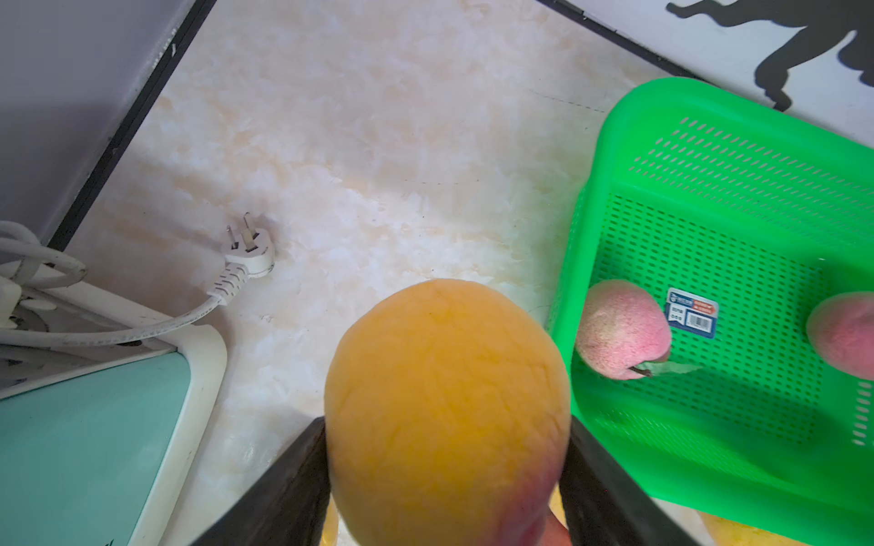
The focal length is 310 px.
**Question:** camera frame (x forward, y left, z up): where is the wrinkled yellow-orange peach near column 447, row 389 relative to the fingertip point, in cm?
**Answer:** [-2.3, -0.2, 2.2]

